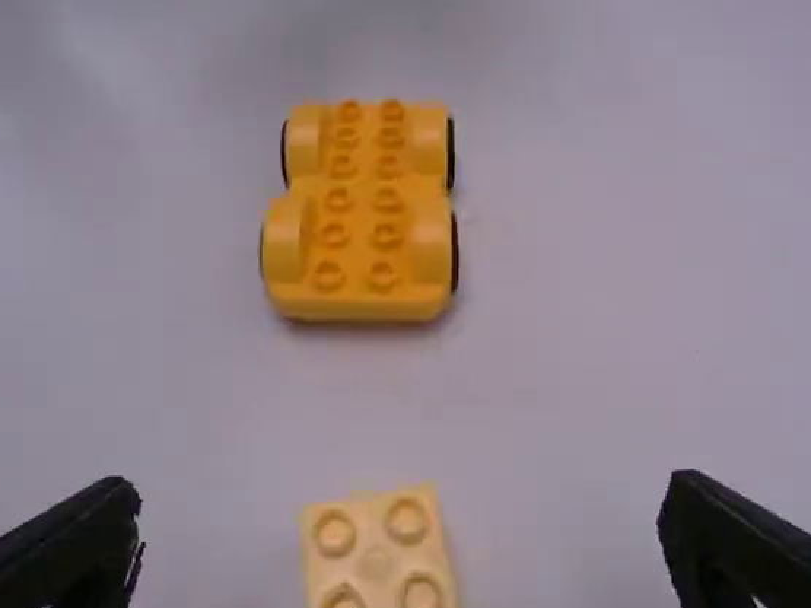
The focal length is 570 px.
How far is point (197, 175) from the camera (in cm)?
22.8
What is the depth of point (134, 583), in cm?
13.8
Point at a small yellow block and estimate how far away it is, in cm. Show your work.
Location: (384, 570)
Edges: (303, 569), (450, 562)
Apparent size = sqrt((450 - 303)**2 + (569 - 562)**2) = 147 px
True size ~ 3.2 cm
Distance = focal length * true size / apparent size = 570 * 3.2 / 147 = 12.4 cm
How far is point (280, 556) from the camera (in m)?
0.142
